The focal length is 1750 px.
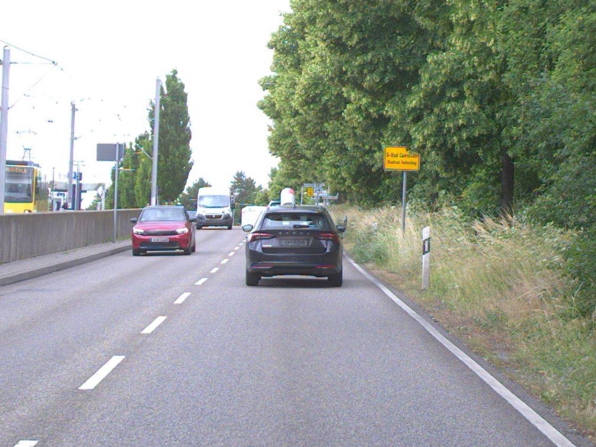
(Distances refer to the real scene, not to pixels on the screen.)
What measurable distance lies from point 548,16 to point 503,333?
3.89 m

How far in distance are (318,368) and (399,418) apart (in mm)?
3520

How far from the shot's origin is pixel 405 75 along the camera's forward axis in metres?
35.4

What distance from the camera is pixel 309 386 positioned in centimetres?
1462

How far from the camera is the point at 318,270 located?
30.4m

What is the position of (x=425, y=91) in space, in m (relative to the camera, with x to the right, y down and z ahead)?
(2.62, -2.68, 35.87)

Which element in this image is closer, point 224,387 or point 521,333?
point 224,387

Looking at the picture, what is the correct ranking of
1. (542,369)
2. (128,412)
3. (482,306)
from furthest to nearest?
1. (482,306)
2. (542,369)
3. (128,412)

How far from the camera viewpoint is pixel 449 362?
1712 centimetres

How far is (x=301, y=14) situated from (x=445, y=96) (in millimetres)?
35210

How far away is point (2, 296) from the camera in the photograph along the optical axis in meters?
27.8

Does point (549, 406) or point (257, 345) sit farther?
point (257, 345)

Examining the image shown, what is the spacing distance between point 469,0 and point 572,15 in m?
2.18

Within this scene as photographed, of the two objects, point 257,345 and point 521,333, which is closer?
point 257,345

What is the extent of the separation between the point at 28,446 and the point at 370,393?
399cm

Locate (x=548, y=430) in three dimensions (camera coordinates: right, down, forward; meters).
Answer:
(1.70, 1.40, 11.92)

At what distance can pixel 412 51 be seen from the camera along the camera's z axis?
116 feet

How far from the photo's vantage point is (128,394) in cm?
1392

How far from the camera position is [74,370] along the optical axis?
16.0 metres

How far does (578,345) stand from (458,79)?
58.6 ft

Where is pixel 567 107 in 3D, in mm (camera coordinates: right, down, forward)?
(2545, -1092, 16521)

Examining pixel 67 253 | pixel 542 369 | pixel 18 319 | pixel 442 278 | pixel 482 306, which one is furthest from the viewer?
pixel 67 253

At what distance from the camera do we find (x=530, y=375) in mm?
15968
